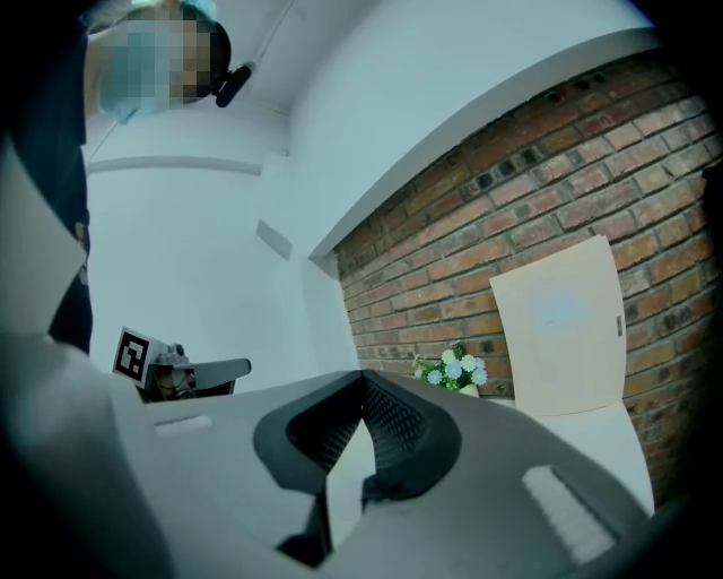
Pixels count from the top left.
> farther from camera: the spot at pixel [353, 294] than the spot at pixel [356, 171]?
Yes.
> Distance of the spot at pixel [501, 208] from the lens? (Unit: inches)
12.9 inches.
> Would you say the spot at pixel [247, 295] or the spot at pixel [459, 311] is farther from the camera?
The spot at pixel [247, 295].
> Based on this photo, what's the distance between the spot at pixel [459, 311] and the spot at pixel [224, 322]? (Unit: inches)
34.8 inches.
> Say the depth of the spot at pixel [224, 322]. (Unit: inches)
23.9 inches.
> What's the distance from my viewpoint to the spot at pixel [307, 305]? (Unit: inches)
29.3 inches.
